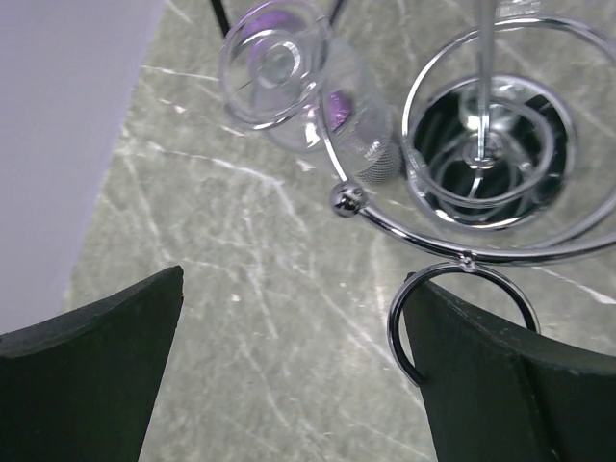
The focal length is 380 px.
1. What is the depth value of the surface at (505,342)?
78 millimeters, roughly.
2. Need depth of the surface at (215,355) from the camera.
Estimated at 464 millimeters.
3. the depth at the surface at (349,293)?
Roughly 399 millimeters from the viewpoint.
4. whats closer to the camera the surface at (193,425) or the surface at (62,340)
That's the surface at (62,340).
